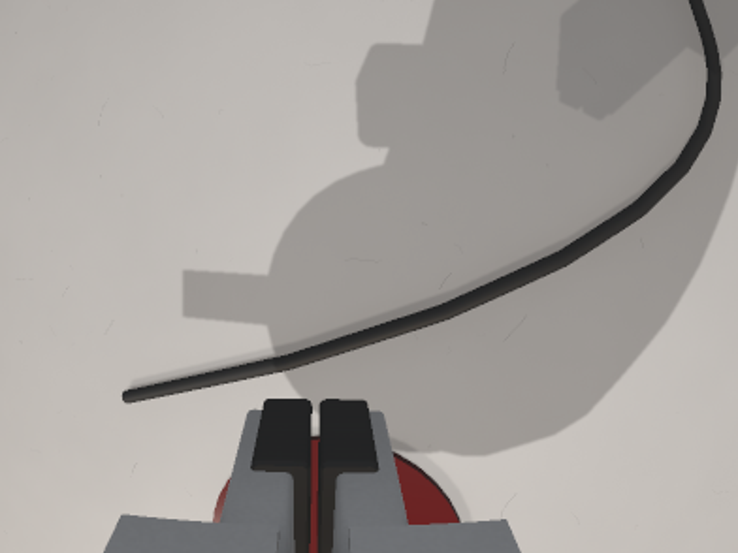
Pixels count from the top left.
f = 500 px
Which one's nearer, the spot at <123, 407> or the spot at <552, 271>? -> the spot at <552, 271>
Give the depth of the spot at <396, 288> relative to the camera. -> 16.3 centimeters
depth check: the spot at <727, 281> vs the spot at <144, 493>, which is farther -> the spot at <144, 493>
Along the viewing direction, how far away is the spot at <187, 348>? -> 17.7 centimeters
